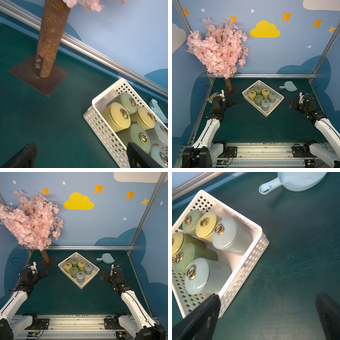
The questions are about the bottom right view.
Q1. The light-blue dustpan seen at (301, 175), relative to the gripper: left side or right side?
A1. Right.

